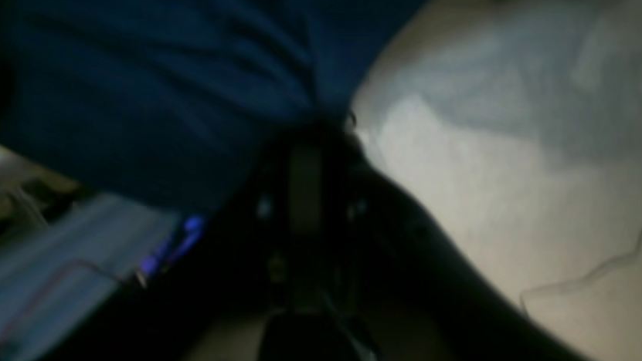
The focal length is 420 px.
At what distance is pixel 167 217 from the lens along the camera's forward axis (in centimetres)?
38.8

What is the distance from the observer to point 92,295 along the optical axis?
299 mm

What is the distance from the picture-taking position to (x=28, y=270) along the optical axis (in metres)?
0.267

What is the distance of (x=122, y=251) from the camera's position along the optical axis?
1.097 feet

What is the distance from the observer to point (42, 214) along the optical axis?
28.9 centimetres

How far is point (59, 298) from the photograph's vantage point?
0.277 metres

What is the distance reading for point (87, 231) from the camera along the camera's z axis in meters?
0.314
